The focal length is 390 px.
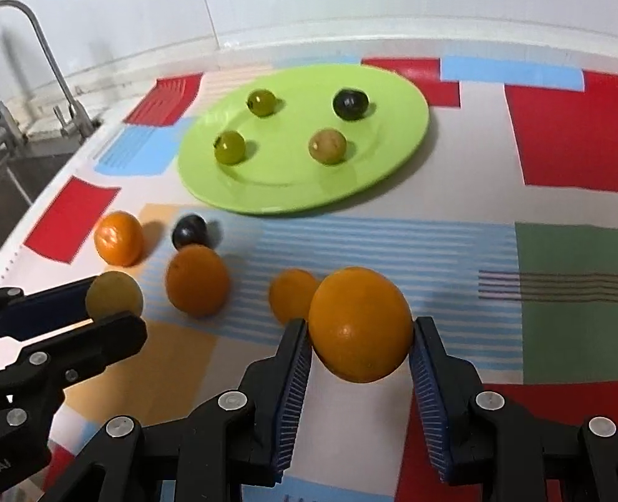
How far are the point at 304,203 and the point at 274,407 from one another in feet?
0.580

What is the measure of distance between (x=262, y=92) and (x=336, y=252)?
7.54 inches

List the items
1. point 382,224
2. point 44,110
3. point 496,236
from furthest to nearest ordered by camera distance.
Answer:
point 44,110 > point 382,224 > point 496,236

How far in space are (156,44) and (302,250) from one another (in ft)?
1.314

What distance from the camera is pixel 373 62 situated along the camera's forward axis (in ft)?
1.190

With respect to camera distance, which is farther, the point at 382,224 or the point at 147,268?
the point at 147,268

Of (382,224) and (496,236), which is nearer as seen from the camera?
(496,236)

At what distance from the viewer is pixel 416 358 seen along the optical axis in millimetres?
100

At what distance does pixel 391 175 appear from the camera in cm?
26.9

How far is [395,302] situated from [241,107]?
30.9 cm

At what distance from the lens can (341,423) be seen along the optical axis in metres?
0.169

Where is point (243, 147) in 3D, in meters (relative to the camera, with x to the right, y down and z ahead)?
(-0.054, -0.083, 0.301)

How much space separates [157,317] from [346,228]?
0.445 feet

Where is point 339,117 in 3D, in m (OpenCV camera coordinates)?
(0.025, -0.115, 0.316)

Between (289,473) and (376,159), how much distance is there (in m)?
0.207

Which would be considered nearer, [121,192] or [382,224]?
[382,224]

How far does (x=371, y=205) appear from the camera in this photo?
0.833 feet

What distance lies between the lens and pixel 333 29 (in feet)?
1.209

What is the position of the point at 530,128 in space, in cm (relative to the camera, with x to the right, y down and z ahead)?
(18.4, -10.2, 27.2)

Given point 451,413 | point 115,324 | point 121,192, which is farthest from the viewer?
point 121,192

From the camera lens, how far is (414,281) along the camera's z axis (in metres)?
0.210

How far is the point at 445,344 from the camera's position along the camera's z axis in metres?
0.182

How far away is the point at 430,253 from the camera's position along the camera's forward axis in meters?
0.220
